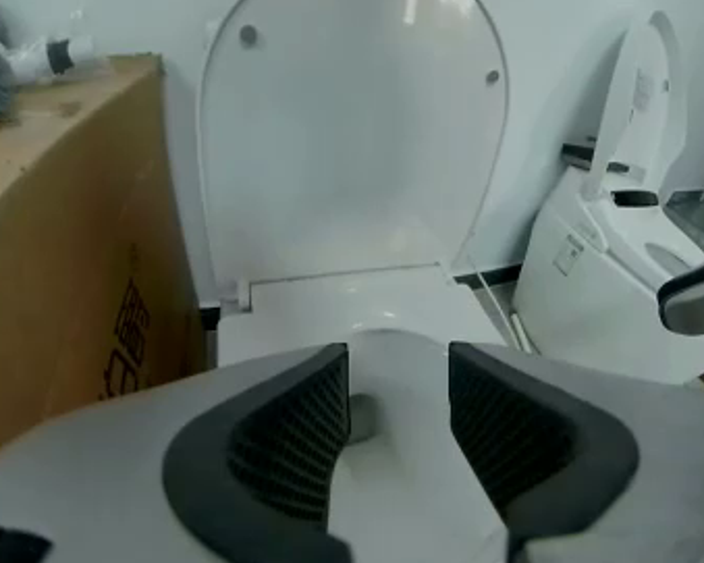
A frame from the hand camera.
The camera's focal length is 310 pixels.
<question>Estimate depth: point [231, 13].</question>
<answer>20.0 centimeters</answer>
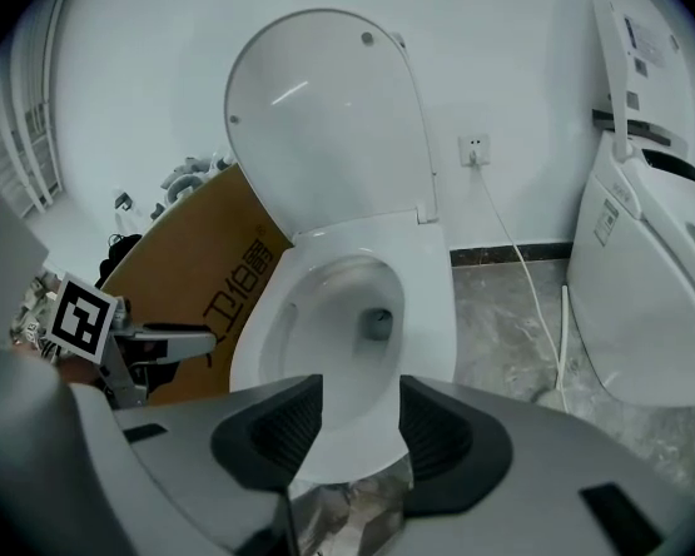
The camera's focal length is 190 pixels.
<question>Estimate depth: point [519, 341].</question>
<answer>43.2 centimeters</answer>
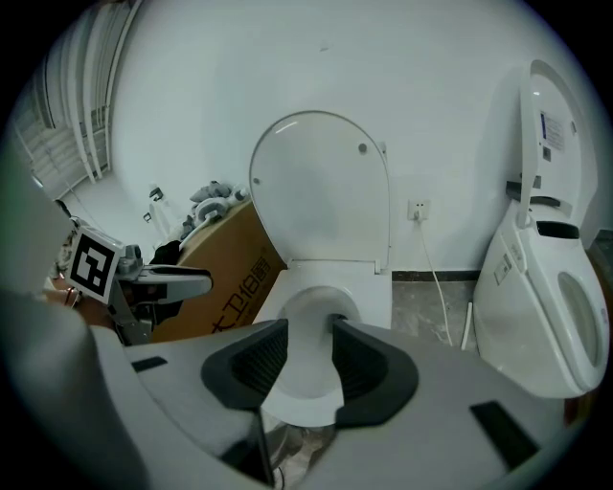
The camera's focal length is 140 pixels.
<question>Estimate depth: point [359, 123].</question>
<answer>35.4 centimeters</answer>
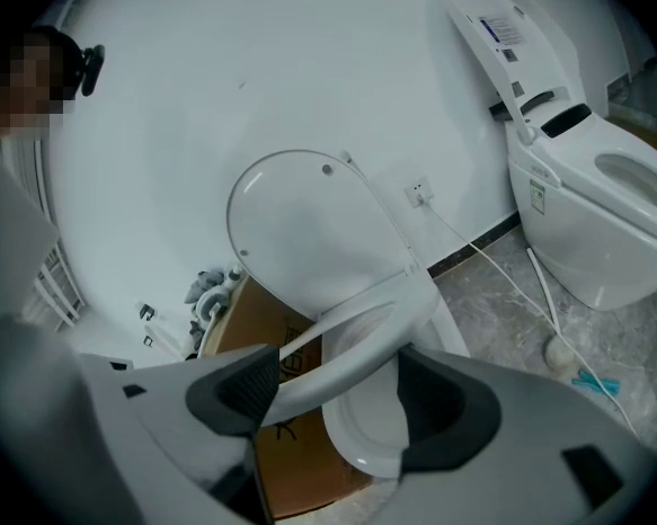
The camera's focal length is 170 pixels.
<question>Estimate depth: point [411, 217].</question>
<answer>56.7 centimeters</answer>
